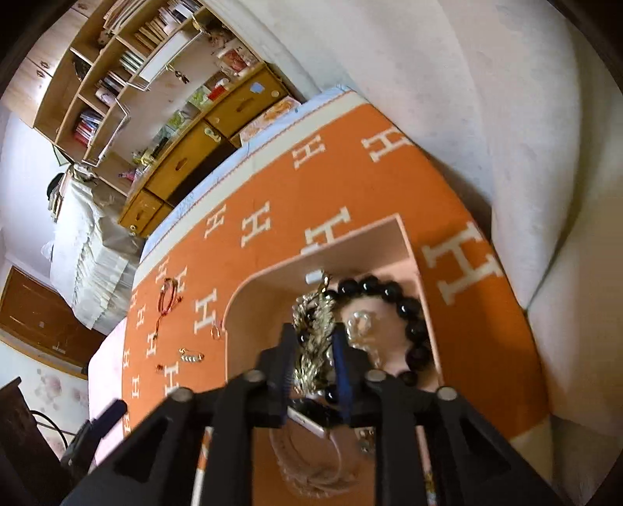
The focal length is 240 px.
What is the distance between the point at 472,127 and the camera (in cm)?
12.8

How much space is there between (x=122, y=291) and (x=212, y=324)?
169.7 cm

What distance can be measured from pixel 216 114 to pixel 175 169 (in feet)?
1.118

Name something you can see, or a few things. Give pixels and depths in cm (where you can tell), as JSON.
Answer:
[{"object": "silver sparkly necklace", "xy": [312, 335]}, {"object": "black bead bracelet", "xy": [413, 315]}, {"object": "pink-strap watch", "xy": [312, 420], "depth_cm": 11.4}, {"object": "pink open box", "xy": [249, 311], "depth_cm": 16.8}]

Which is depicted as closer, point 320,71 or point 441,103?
point 441,103

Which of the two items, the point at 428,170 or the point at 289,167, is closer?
the point at 428,170

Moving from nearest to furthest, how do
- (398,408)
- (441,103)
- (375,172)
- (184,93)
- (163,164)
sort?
(398,408) < (441,103) < (375,172) < (163,164) < (184,93)

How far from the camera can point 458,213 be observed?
0.145 meters

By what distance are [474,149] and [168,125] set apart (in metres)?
1.676

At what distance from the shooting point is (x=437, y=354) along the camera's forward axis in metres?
0.083

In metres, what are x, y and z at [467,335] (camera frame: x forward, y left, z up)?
(0.115, -0.091, -0.040)

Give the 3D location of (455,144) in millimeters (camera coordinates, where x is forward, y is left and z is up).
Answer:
(159, -124, 107)

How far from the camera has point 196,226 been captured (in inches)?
14.73

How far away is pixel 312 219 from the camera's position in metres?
0.221

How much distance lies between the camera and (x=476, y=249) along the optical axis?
0.129 metres

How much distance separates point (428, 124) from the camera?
0.163 m

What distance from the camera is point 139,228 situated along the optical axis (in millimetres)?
1127

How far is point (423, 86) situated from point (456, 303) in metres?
0.159
